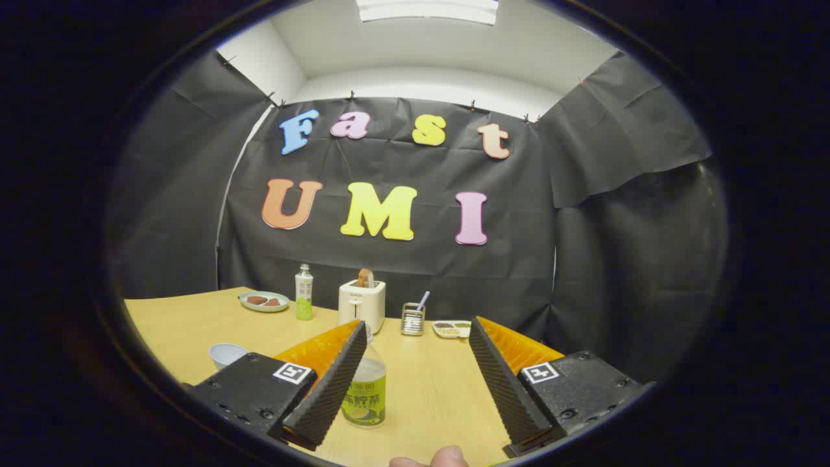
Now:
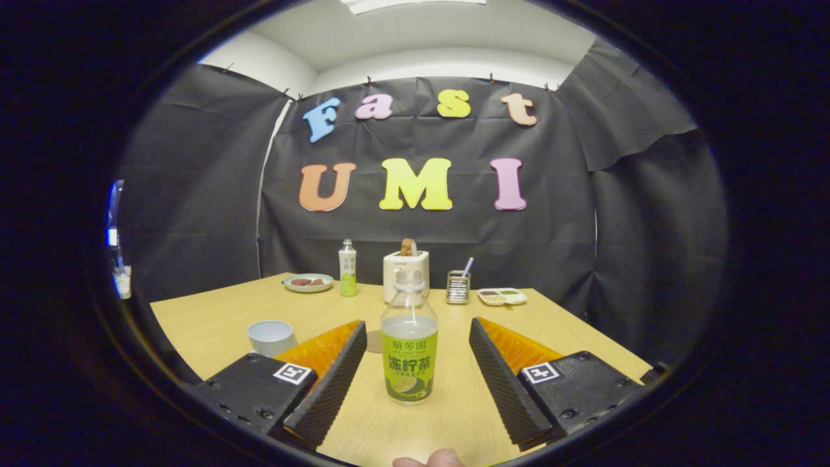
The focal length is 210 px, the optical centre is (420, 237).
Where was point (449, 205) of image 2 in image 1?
[410, 235]
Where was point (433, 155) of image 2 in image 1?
[400, 183]
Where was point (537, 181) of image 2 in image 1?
[501, 217]
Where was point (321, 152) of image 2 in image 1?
[291, 166]
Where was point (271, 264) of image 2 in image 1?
[229, 278]
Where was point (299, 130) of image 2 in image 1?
[274, 139]
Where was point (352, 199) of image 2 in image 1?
[314, 220]
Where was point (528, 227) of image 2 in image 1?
[487, 262]
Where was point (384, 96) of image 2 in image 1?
[362, 114]
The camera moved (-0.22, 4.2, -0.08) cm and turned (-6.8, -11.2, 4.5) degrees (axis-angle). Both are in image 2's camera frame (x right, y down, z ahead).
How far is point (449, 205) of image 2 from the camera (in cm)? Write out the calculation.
Match in image 1: (410, 235)
Lens distortion: small
With the camera's turn undone = (410, 235) rotated by (6.8, 11.2, -4.5) degrees = (450, 209)
Disparity in y = 209 − 205 = 4 px, too small to triangulate
Estimated depth ≈ 94.1 cm
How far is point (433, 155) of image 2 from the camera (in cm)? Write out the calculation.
Match in image 1: (400, 183)
Lens distortion: too large to triangulate
Estimated depth ≈ 95.2 cm
